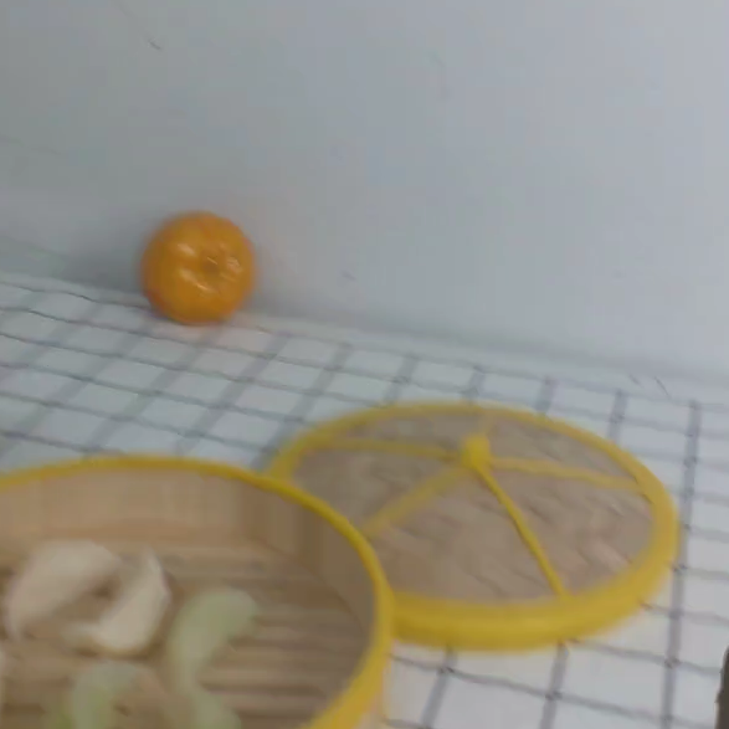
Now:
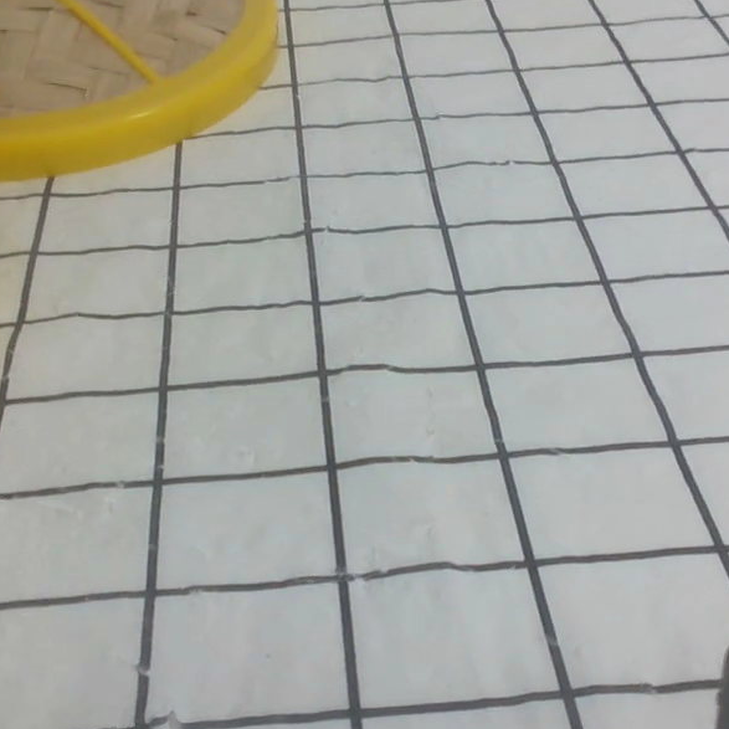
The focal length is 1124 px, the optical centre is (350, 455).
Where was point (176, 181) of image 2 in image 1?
[554, 688]
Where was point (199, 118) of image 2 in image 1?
[586, 627]
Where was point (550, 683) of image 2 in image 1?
out of view
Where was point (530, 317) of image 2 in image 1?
out of view
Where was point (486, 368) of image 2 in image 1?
out of view
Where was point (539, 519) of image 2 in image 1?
out of view
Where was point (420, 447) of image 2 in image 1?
out of view
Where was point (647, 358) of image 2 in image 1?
out of view
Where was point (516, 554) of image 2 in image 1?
out of view
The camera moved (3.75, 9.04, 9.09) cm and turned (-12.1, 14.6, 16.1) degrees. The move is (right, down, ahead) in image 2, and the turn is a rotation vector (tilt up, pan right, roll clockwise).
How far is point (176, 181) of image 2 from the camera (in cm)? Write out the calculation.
In image 1: (554, 688)
Lens distortion: small
Without the rotation = (554, 688) rotated by (12.1, -14.6, -16.1) degrees = (289, 424)
Parallax in y = 424 - 181 = 243 px
Pixels from centre = 424 - 455 = -31 px
Depth = (focal length * move down - pixels from centre * move ahead) / parallax = (1124 * 9.04 - (-31) * 9.09) / 243 = (10160.96 - (-281.79)) / 243 = 10442.75 / 243 = 43.0 cm
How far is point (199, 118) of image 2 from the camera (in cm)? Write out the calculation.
In image 1: (586, 627)
Lens distortion: small
Without the rotation = (586, 627) rotated by (12.1, -14.6, -16.1) degrees = (303, 358)
Parallax in y = 358 - 118 = 240 px
Pixels from centre = 358 - 455 = -97 px
Depth = (focal length * move down - pixels from centre * move ahead) / parallax = (1124 * 9.04 - (-97) * 9.09) / 240 = (10160.96 - (-881.73)) / 240 = 11042.69 / 240 = 46.0 cm
